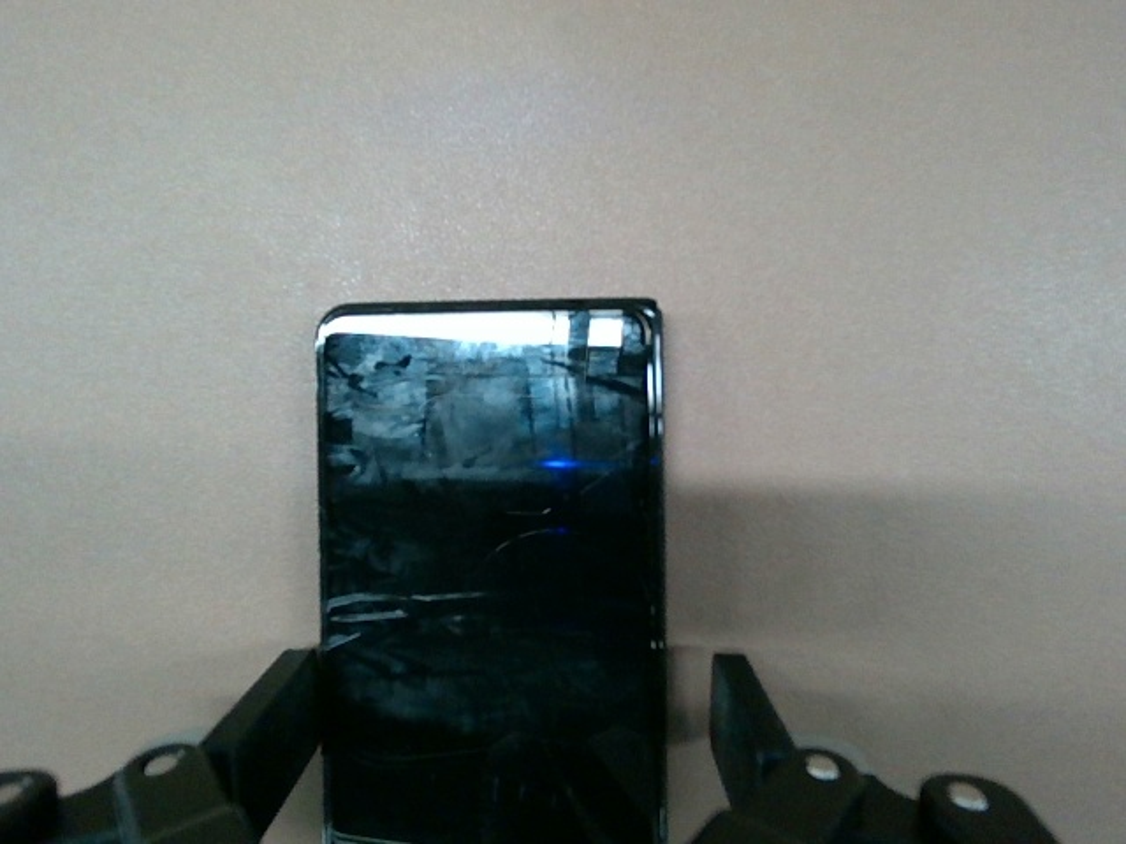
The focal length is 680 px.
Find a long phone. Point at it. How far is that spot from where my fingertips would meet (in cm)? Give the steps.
Where the fingertips would meet: pixel (522, 672), depth ~ 16.4 cm
Long phone: pixel (489, 582), depth ~ 14.2 cm
Forward = object depth - fingertip depth = 14.2 - 16.4 = -2.2 cm
Right of the fingertips ~ -0.5 cm
Down from the fingertips ~ -2.7 cm
Total distance = sqrt(forward**2 + right**2 + down**2) = sqrt((-2.2)**2 + (-0.5)**2 + (-2.7)**2) = 3.5 cm
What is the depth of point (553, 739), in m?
0.142
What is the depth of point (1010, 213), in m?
0.148
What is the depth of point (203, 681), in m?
0.152
